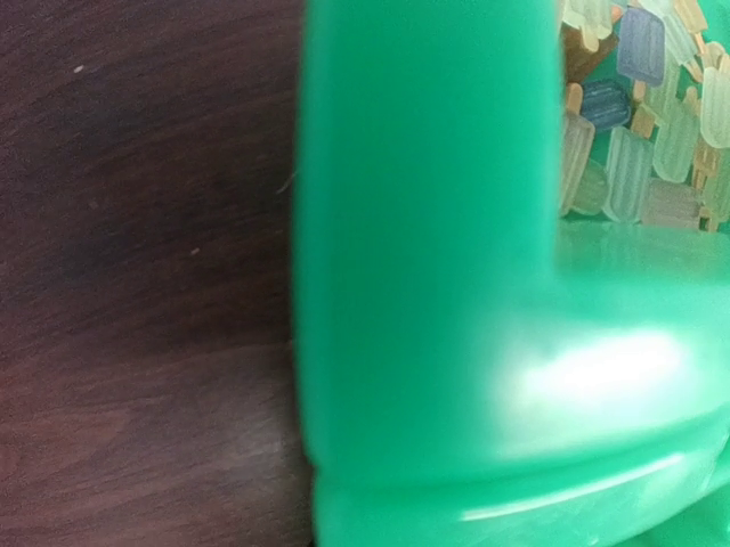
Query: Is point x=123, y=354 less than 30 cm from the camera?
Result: Yes.
